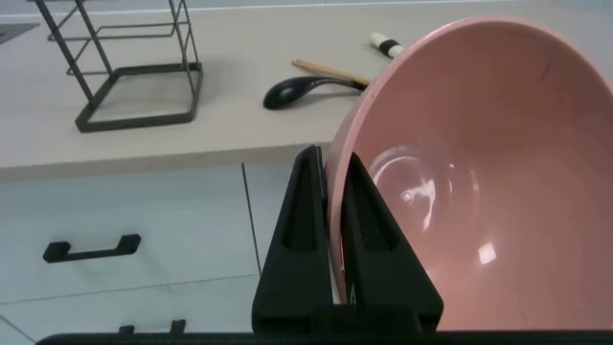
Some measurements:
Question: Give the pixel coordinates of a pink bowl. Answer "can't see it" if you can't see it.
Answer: (479, 172)

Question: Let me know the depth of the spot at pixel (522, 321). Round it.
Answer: 0.15 meters

